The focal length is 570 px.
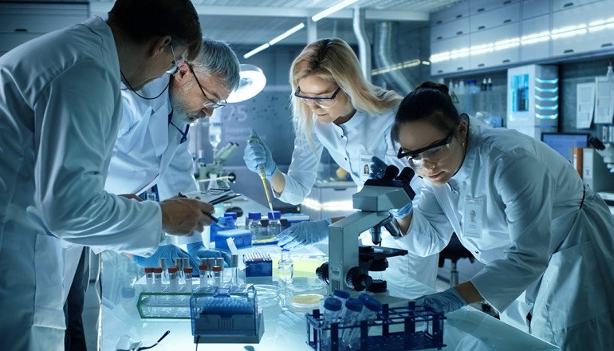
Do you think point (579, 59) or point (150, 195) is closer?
point (150, 195)

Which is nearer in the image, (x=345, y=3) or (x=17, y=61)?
(x=17, y=61)

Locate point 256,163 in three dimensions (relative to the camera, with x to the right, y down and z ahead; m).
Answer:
(-0.26, -0.06, 2.89)

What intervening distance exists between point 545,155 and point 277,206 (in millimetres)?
4752

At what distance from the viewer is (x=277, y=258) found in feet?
7.86

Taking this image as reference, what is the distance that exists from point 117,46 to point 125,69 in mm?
62

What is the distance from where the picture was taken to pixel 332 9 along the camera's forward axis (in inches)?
226

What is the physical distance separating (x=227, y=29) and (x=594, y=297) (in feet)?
18.7

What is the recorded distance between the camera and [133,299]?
6.00ft

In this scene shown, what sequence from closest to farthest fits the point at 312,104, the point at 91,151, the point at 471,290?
the point at 91,151 < the point at 471,290 < the point at 312,104

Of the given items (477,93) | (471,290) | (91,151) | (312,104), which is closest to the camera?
(91,151)

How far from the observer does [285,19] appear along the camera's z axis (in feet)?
21.9

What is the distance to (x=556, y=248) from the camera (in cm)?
184

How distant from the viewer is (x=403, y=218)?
2.06m

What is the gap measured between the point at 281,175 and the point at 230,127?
168 inches

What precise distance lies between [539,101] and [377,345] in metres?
4.35

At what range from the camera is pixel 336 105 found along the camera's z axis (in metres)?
2.62

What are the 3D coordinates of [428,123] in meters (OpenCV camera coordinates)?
(0.36, -0.16, 1.69)

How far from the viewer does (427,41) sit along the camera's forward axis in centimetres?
666

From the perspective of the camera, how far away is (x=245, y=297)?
1438 millimetres

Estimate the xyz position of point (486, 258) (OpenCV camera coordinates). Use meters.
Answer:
(0.63, 0.29, 2.00)

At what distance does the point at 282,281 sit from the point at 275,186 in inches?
43.6

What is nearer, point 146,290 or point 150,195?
point 146,290
